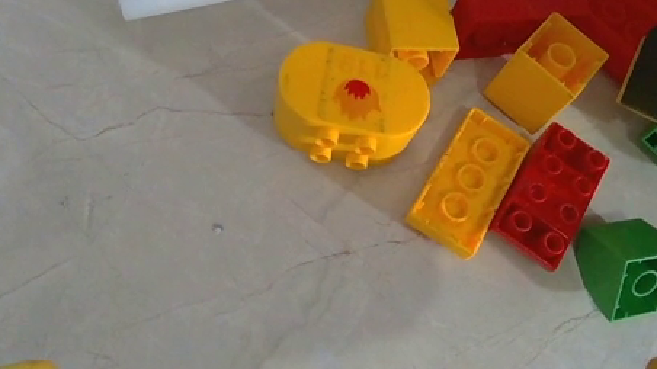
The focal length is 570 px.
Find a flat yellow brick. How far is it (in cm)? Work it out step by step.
Pixel: (470, 182)
Opposite edges: (436, 163), (500, 200)
Span in the image = √((500 − 436)² + (200 − 163)²) = 74 px
Actual span ≈ 3.2 cm
Depth = focal length × actual span / span in the image = 570 × 3.2 / 74 = 24.6 cm
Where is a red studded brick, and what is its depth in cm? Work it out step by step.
Pixel: (551, 193)
Opposite edges: (514, 176), (585, 213)
Span in the image = √((585 − 514)² + (213 − 176)²) = 80 px
Actual span ≈ 3.4 cm
Depth = focal length × actual span / span in the image = 570 × 3.4 / 80 = 24.2 cm
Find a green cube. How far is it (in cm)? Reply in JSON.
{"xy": [631, 266], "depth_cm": 23.7}
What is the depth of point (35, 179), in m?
0.226
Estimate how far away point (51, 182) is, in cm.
22.7
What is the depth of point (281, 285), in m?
0.230
